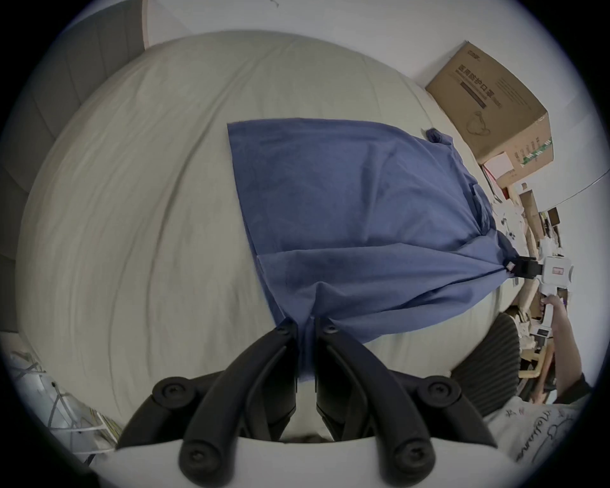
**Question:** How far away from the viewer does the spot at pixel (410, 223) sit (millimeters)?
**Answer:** 207 millimeters

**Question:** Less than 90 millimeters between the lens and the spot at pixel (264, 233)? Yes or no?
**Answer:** no

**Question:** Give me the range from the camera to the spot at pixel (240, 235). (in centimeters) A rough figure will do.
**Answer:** 15 centimeters

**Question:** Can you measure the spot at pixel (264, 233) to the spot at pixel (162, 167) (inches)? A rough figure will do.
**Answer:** 5 inches

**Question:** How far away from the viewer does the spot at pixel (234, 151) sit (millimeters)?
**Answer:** 169 millimeters

